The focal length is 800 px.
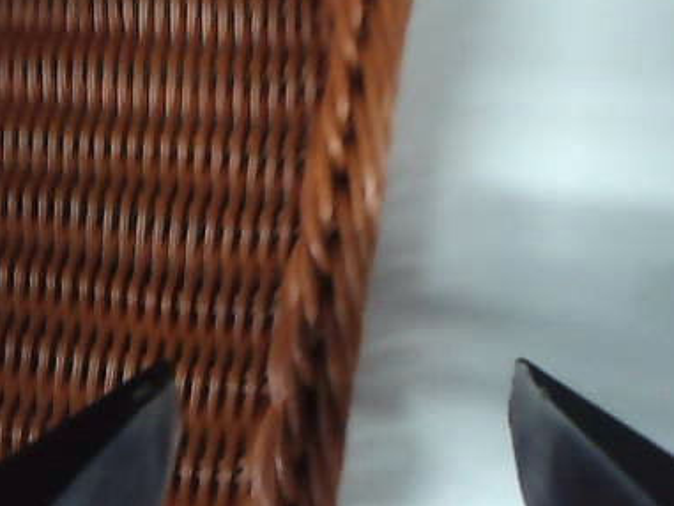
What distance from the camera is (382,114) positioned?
17.6cm

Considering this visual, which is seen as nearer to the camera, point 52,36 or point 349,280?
point 349,280

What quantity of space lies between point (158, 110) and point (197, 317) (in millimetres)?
62

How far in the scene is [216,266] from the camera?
0.22m

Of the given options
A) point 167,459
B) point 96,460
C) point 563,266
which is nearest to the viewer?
point 96,460

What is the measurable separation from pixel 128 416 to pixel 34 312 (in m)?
0.14

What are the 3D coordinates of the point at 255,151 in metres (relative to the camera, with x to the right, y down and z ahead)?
(-0.023, -0.029, 0.223)

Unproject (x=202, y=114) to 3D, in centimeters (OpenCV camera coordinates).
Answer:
(-3.9, -4.0, 22.9)

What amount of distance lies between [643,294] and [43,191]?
0.17 metres

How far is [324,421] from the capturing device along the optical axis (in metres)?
0.17

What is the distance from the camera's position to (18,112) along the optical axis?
246 mm

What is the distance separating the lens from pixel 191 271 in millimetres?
224

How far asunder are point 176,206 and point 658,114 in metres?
0.13

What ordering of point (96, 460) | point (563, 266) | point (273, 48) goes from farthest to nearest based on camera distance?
point (273, 48) → point (563, 266) → point (96, 460)

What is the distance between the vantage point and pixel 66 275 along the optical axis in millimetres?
233

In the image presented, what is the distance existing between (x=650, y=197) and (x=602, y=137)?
0.064 ft

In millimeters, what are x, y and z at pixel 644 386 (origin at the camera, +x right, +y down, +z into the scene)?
(75, 33, 196)

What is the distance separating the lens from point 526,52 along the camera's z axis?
0.704ft

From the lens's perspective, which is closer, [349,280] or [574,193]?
[349,280]

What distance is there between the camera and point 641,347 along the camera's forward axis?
0.20m

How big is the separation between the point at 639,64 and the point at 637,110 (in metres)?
0.01

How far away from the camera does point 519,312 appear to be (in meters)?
0.21
